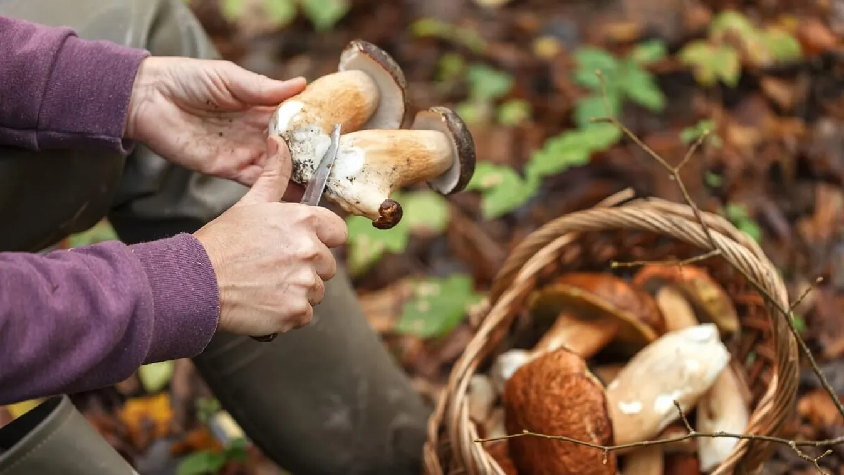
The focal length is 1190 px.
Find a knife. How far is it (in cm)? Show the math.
Pixel: (317, 187)
Opposite edges: (262, 340), (339, 124)
Size in pixels = √((339 − 262)² + (340 − 124)²) = 229 px
True size ≈ 17.4 cm
Depth = focal length × true size ÷ size in pixels = 1190 × 17.4 ÷ 229 = 90.4 cm
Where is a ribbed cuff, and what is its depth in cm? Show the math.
Pixel: (179, 296)
Opposite edges: (175, 235), (184, 357)
Size in pixels = √((184 − 175)² + (357 − 235)²) = 122 px
True size ≈ 8.1 cm
Depth = focal length × true size ÷ size in pixels = 1190 × 8.1 ÷ 122 = 79.0 cm
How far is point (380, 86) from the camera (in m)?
0.973
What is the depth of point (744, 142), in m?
1.472
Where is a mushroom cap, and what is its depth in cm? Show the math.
Pixel: (603, 304)
Opposite edges: (539, 289), (664, 323)
Size in pixels = √((664 − 539)² + (323 − 289)²) = 130 px
True size ≈ 11.8 cm
Depth = focal length × true size ÷ size in pixels = 1190 × 11.8 ÷ 130 = 108.0 cm
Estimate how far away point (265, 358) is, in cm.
102.9
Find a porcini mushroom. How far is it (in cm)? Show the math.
Pixel: (390, 163)
Opposite edges: (296, 180), (472, 148)
Size in pixels = √((472 − 296)² + (180 − 148)²) = 179 px
True size ≈ 13.9 cm
Depth = focal length × true size ÷ size in pixels = 1190 × 13.9 ÷ 179 = 92.4 cm
